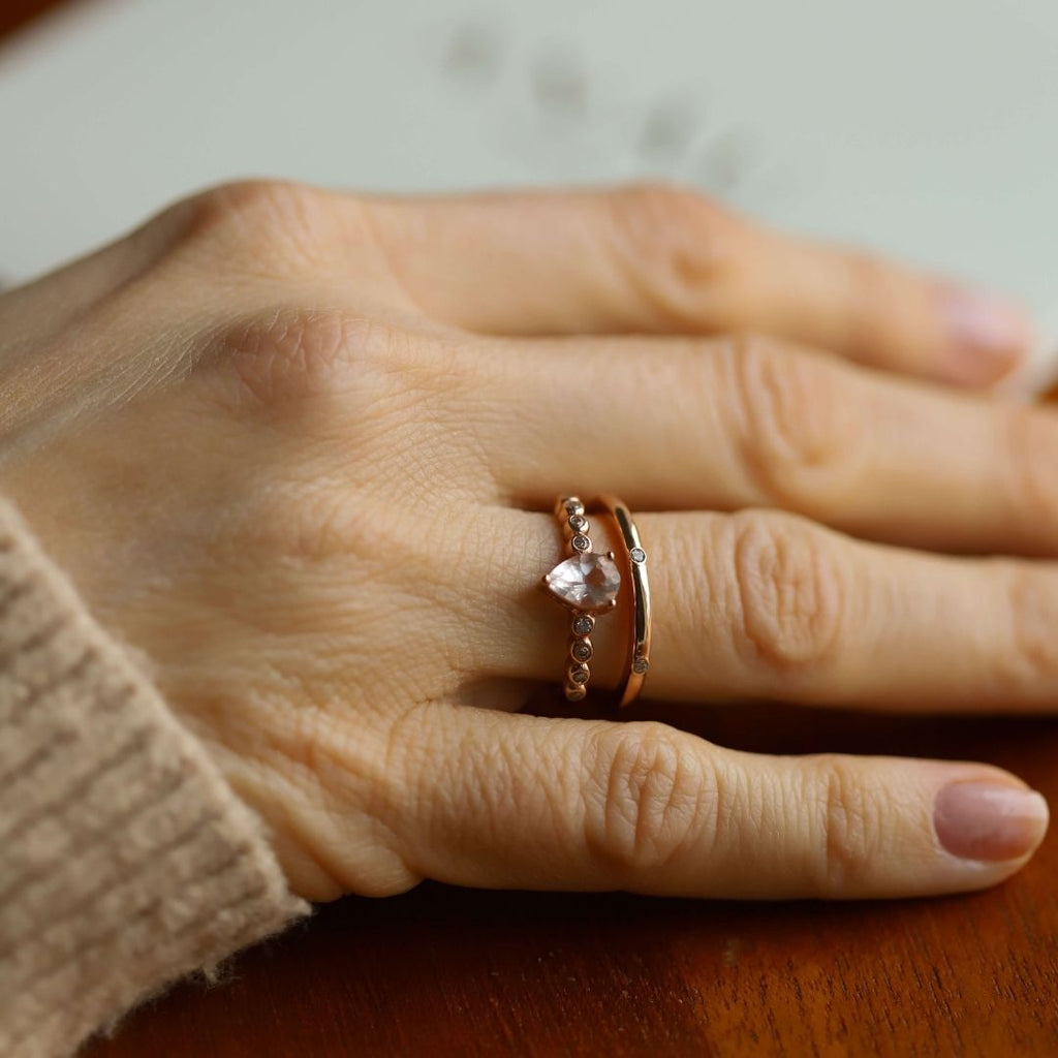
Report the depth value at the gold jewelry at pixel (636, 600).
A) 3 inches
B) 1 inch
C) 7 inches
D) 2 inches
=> C
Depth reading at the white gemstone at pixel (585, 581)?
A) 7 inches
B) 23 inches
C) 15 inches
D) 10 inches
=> A
